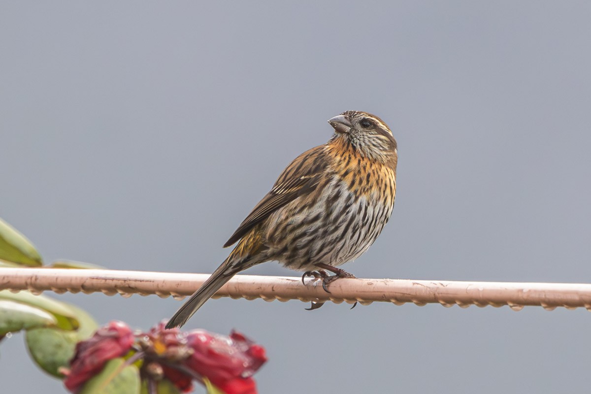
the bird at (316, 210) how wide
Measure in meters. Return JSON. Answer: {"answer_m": 0.053}
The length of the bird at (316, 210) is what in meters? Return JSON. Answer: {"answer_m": 0.137}
